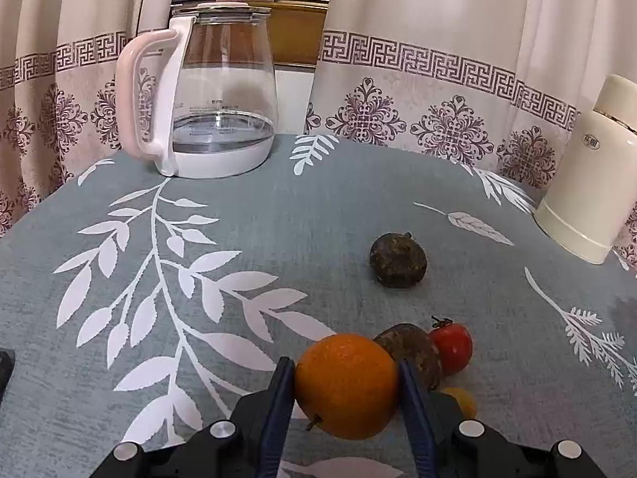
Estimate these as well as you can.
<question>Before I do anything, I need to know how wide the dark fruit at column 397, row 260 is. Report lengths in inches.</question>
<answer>about 1.6 in</answer>
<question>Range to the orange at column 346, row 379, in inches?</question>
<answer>about 4.1 in</answer>
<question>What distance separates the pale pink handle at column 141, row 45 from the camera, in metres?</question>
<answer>about 0.192 m</answer>
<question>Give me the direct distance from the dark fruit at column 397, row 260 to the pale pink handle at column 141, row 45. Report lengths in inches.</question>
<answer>about 11.3 in</answer>
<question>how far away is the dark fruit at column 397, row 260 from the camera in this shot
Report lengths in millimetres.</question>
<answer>about 226 mm</answer>
